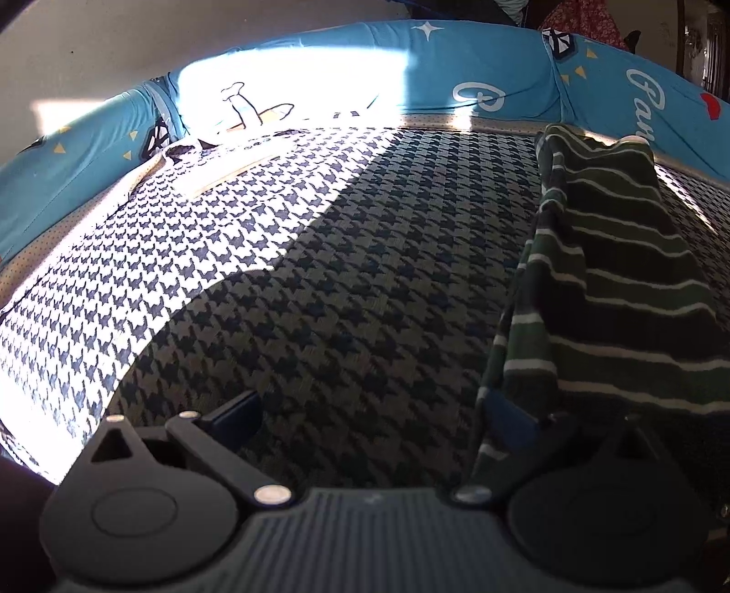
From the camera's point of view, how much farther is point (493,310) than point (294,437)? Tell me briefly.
That's about 4.6 cm.
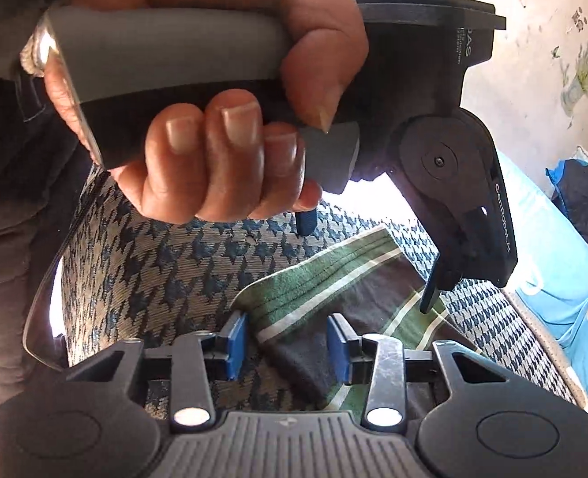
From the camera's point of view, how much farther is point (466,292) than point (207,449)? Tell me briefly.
That's about 29.9 cm.
